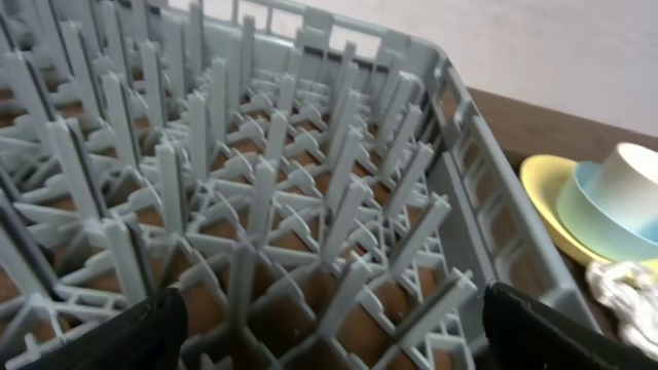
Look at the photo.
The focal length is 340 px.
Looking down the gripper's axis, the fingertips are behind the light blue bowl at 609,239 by 19.1 centimetres.
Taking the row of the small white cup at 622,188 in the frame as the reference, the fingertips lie below it.
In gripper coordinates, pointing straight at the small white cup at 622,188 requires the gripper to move down.
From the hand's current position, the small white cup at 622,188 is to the right.
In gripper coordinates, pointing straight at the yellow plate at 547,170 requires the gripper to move down.
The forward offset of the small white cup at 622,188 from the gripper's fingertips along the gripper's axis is 20.6 centimetres.
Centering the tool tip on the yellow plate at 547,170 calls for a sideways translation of 26.7 centimetres right.
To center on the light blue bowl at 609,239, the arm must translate right.
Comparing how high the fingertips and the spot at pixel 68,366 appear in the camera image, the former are higher.
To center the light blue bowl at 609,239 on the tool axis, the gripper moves 26.6 centimetres right and 11.4 centimetres down.
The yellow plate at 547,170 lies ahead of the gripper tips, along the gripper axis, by 30.7 centimetres.
